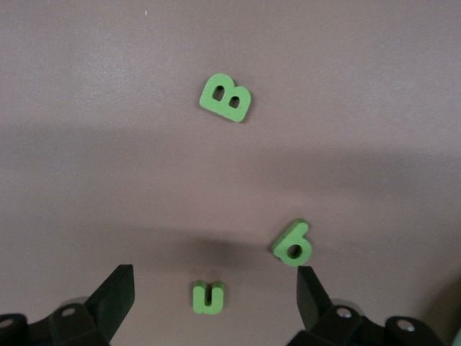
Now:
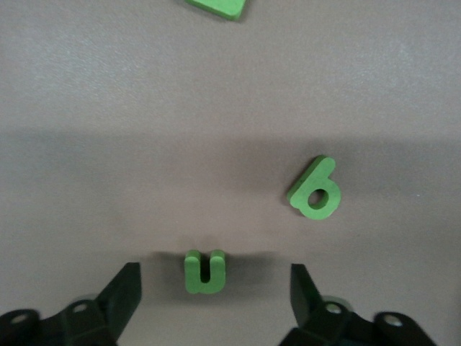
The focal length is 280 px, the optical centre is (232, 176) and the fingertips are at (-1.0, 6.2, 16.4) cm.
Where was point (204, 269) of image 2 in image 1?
[208, 295]
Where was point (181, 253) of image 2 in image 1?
[191, 282]
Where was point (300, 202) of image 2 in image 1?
[281, 252]
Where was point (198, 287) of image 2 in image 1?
[202, 309]
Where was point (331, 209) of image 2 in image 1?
[304, 259]
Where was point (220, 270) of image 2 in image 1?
[220, 297]
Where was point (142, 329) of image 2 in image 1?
[157, 337]
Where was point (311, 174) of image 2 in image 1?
[290, 233]
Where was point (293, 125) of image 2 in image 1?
[279, 195]
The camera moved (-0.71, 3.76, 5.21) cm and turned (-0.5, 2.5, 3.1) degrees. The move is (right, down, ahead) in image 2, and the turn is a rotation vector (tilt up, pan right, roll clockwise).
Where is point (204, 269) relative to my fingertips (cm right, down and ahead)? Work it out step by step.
Match in image 1: (208, 295)
Lens distortion: small
Without the rotation = (208, 295) rotated by (0.5, -2.5, -3.1) degrees = (202, 294)
Disparity in y = 294 - 269 = 25 px
Pixels from centre = 294 - 176 = 118 px
Depth = (focal length · move down - pixels from centre · move ahead) / disparity = (280 · 3.76 - 118 · 5.21) / 25 = (1052.8 - 614.78) / 25 = 438.02 / 25 = 17.5 cm
Right of the camera = (x - centre x) · depth / focal length = (204 - 232) · 17.5 / 280 = -1.8 cm
Down from the camera = (y - centre y) · depth / focal length = (269 - 176) · 17.5 / 280 = 5.8 cm
Offset = (right, down, depth) - fingertips = (-1.8, 5.8, 17.5) - (-1.0, 6.2, 16.4) = (-0.8, -0.4, 1.1) cm
Between the fingers? maybe
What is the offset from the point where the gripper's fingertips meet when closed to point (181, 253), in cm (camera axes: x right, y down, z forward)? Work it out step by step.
Match in image 1: (191, 282)
Lens distortion: small
Without the rotation = (191, 282) rotated by (0.5, -2.5, -3.1) degrees = (184, 282)
Disparity in y = 282 - 253 = 29 px
Pixels from centre = 282 - 176 = 106 px
Depth = (focal length · move down - pixels from centre · move ahead) / disparity = (280 · 3.76 - 106 · 5.21) / 29 = (1052.8 - 552.26) / 29 = 500.54 / 29 = 17.3 cm
Right of the camera = (x - centre x) · depth / focal length = (181 - 232) · 17.3 / 280 = -3.2 cm
Down from the camera = (y - centre y) · depth / focal length = (253 - 176) · 17.3 / 280 = 4.8 cm
Offset = (right, down, depth) - fingertips = (-3.2, 4.8, 17.3) - (-1.0, 6.2, 16.4) = (-2.2, -1.4, 0.9) cm
Between the fingers? maybe
